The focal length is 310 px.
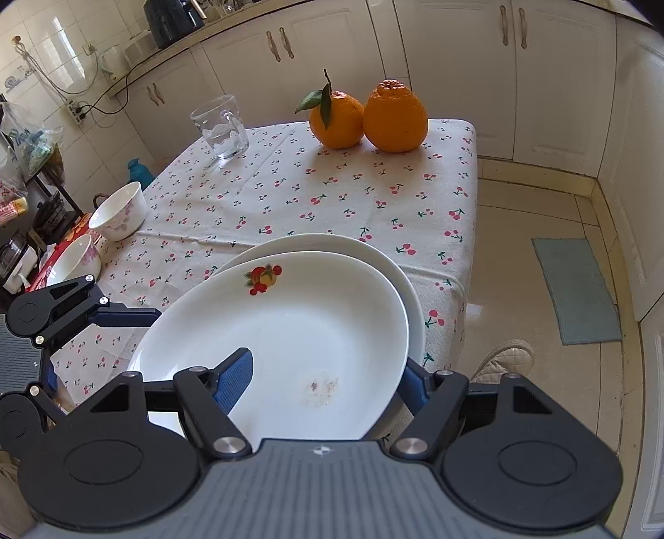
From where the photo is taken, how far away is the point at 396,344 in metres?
0.131

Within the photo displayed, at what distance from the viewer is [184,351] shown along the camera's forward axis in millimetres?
176

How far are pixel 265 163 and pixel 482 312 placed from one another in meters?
0.671

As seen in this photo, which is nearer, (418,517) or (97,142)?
(418,517)

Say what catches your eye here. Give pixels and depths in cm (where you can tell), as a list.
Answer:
- glass mug (220,127)
- cherry-print tablecloth (311,187): 35.2 cm
- tiled floor (531,290): 74.3 cm

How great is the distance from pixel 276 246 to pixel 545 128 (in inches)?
43.60

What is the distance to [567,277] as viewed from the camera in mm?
719

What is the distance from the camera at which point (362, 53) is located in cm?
84.7

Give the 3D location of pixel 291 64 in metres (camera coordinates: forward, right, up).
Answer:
(0.973, -0.117, 0.856)

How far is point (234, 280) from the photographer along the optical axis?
0.663 feet

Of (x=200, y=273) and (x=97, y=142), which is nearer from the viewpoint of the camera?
(x=200, y=273)

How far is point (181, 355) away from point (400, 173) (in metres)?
0.289

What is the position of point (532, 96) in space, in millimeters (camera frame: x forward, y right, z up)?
(699, 698, 625)

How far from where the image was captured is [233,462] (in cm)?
5.1

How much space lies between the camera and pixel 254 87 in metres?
1.114

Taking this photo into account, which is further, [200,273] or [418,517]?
[200,273]

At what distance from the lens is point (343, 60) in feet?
2.933
